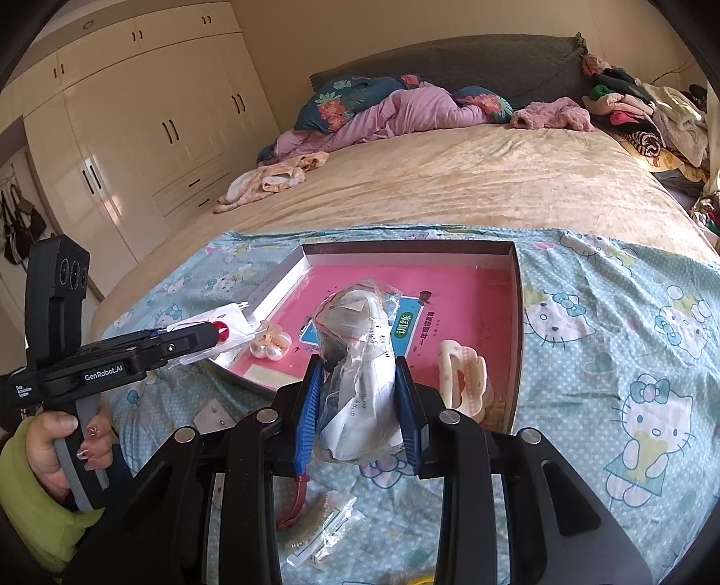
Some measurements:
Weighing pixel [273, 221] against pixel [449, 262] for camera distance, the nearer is pixel [449, 262].
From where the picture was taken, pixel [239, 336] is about 20.4 centimetres away.
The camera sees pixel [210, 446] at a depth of 6.3 centimetres.
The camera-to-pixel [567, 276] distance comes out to 25.5 centimetres.
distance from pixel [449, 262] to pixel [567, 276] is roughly 15.2 centimetres
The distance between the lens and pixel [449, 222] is 41.3 centimetres.
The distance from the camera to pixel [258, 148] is 242.6 centimetres.
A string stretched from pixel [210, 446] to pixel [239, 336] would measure 15.0 centimetres.
